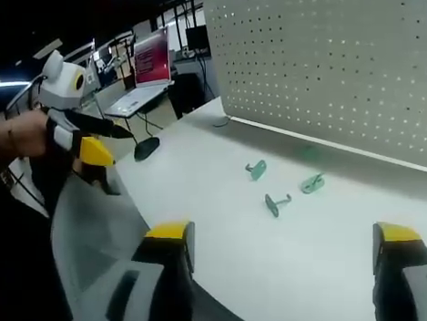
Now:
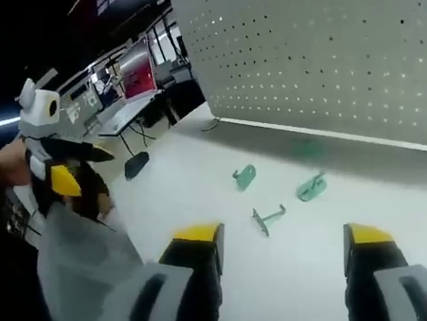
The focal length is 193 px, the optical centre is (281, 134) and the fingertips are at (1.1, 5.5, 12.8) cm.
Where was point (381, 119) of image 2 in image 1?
[372, 137]
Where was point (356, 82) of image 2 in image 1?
[356, 105]
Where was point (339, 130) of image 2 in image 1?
[336, 141]
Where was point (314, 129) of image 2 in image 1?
[315, 138]
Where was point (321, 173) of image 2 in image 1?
[321, 173]
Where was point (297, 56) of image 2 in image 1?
[311, 76]
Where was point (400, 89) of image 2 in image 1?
[390, 115]
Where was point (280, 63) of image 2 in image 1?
[297, 80]
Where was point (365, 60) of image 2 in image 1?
[366, 89]
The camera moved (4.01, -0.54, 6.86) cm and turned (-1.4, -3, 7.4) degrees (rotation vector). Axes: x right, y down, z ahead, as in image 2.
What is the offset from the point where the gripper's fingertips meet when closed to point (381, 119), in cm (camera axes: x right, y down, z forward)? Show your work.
Same point in image 1: (372, 137)
Lens distortion: too large to triangulate
Depth: about 28.1 cm
Right of the camera: about 16.2 cm
Down from the camera: about -2.4 cm
From the fingertips = (right, down, depth) - fingertips = (16.2, -2.4, 28.1) - (1.1, 5.5, 12.8) = (15.1, -7.9, 15.3) cm
Between the fingers? no
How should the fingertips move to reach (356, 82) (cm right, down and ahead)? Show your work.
Same point in image 1: (356, 105)
Lens distortion: small
Without the rotation = (356, 105) rotated by (1.4, 3, -7.4) degrees = (363, 89)
Shift in x = 363 - 356 = 7 px, too small to triangulate
Depth: about 26.8 cm
Right of the camera: about 11.3 cm
Down from the camera: about -7.9 cm
From the fingertips = (right, down, depth) - fingertips = (11.3, -7.9, 26.8) - (1.1, 5.5, 12.8) = (10.2, -13.4, 14.0) cm
Between the fingers? no
